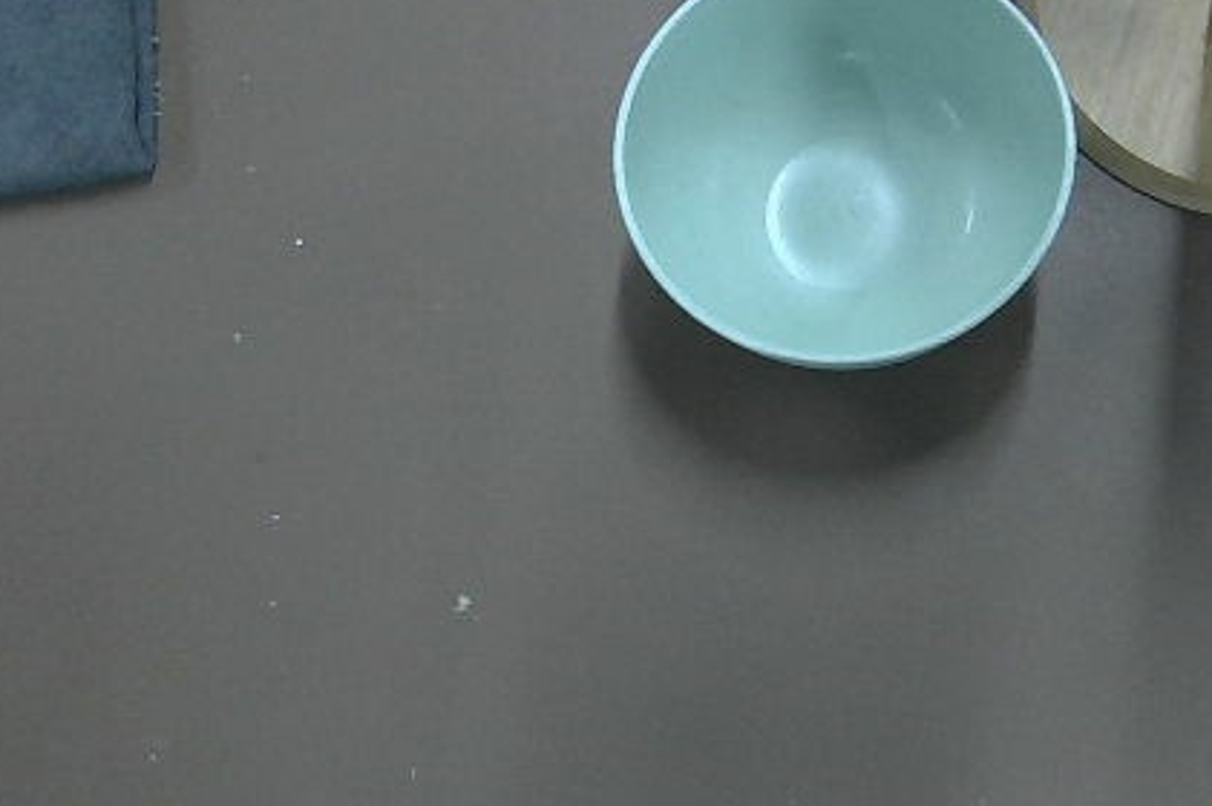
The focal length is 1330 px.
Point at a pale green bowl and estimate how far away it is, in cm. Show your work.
Position in the image: (847, 133)
Opposite edges: (646, 53), (1042, 252)
Apparent span = sqrt((1042 - 646)**2 + (252 - 53)**2) = 443 px
True span ~ 13.1 cm
Distance from the camera = focal length * true span / apparent span = 1330 * 13.1 / 443 = 39.3 cm
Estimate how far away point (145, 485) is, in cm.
43.2
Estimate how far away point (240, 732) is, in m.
0.408
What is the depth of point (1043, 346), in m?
0.422
